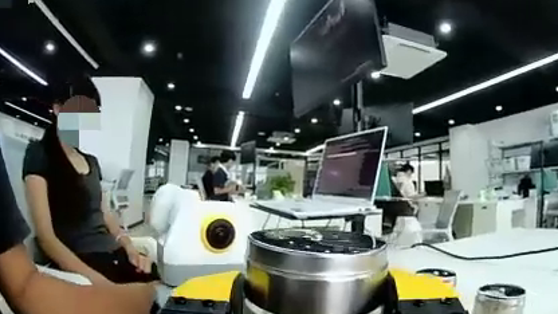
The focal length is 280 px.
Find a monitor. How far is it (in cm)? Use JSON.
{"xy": [350, 161], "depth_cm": 92.3}
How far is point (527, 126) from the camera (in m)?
4.164
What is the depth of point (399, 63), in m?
3.324
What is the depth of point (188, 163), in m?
6.531
